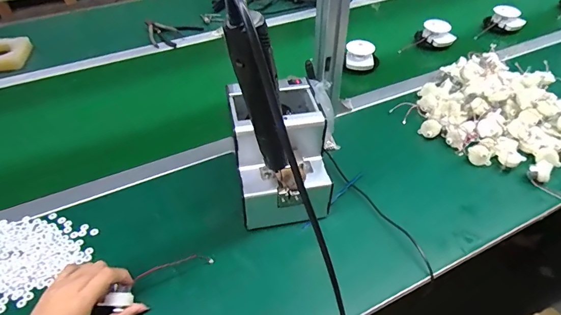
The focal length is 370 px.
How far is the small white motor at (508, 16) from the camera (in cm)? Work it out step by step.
Opposite edges: (491, 21), (526, 21)
Actual size ≈ 9.4 cm
Size in pixels = 526 − 491 = 35 px
Depth = focal length × actual size / size in pixels = 370 × 9.4 / 35 = 99.4 cm
